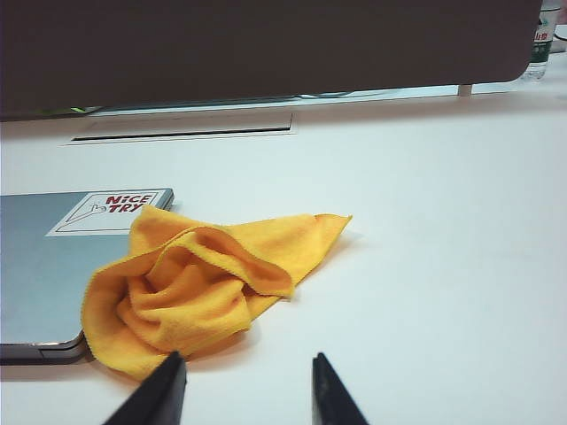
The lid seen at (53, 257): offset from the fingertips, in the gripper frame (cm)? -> Left by 20.3 centimeters, down by 14.0 centimeters and forward by 21.7 centimeters.
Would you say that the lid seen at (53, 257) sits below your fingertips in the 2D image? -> No.
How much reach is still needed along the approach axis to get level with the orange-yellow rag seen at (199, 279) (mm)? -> 170 millimeters.
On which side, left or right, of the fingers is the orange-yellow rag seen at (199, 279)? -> Left.
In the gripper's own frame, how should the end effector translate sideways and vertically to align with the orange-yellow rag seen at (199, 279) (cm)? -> Left by 6.2 centimeters and down by 12.2 centimeters.
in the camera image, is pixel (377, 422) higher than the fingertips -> No.
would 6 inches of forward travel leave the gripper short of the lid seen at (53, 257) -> Yes.
